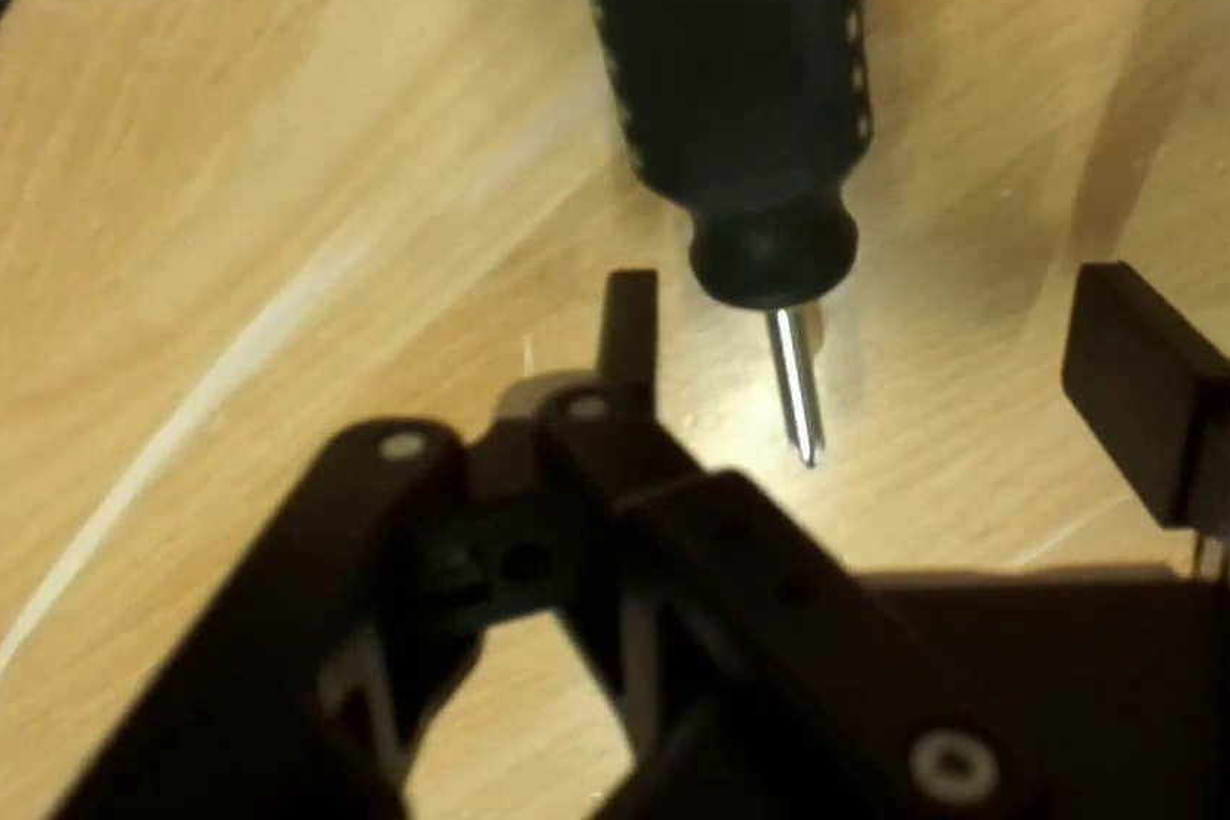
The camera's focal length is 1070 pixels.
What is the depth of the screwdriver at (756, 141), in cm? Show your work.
Actual span ≈ 3.8 cm
Endpoints: (632, 164), (872, 121)
Apparent span = sqrt((872 - 632)^2 + (164 - 121)^2) = 244 px
Distance = focal length * actual span / apparent span = 1070 * 3.8 / 244 = 16.7 cm
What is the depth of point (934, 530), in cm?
24.8
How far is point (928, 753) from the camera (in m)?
0.068
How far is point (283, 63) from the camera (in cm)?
19.5
